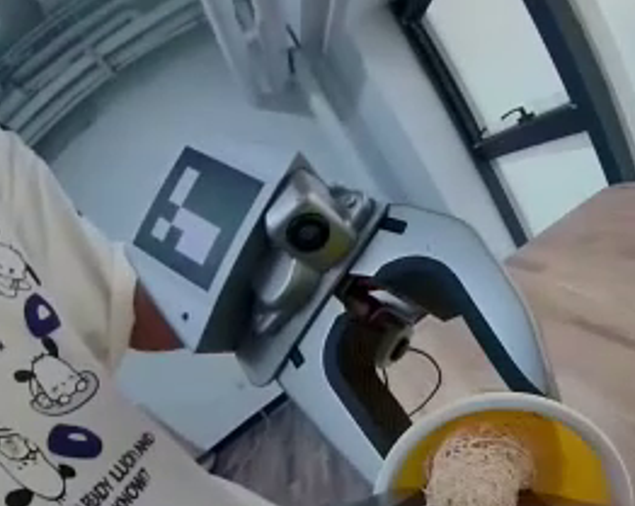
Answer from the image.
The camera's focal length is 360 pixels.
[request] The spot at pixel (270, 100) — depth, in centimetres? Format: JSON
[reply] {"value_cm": 269.7}
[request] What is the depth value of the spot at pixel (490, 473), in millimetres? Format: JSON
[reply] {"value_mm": 82}
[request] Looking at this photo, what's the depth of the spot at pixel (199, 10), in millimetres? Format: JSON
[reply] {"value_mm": 2510}
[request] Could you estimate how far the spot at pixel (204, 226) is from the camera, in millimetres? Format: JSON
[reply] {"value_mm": 167}
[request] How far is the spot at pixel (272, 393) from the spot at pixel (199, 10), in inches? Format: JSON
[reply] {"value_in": 108.6}
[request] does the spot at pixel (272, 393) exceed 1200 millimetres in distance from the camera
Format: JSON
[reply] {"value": true}
